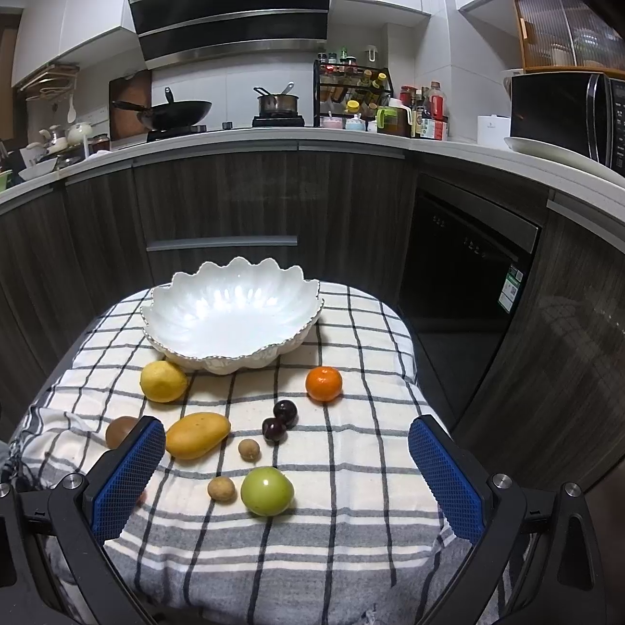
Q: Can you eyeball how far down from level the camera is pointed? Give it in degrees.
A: 32°
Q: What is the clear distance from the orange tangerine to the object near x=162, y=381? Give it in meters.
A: 0.152 m
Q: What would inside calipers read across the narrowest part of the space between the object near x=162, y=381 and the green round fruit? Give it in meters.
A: 0.155 m
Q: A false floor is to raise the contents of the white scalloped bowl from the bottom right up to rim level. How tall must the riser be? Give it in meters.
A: 0.063 m
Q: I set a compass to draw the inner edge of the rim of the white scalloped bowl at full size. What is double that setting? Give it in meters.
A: 0.271 m
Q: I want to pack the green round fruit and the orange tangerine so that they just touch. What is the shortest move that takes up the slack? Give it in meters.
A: 0.125 m
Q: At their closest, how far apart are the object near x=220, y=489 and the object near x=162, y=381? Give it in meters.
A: 0.130 m
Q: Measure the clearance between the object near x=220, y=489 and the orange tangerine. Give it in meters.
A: 0.146 m
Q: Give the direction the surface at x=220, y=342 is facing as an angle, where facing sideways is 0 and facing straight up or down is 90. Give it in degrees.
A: 90°
